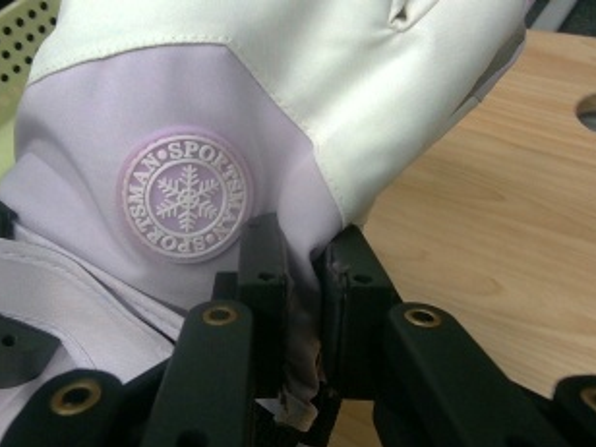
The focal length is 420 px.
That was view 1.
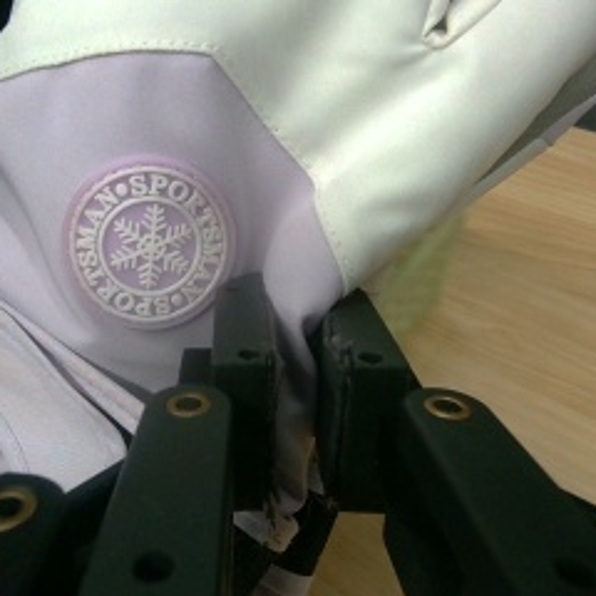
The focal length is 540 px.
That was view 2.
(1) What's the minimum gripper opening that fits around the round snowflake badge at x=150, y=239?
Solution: ~2.7 cm.
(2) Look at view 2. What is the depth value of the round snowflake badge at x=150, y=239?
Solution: ~9.0 cm.
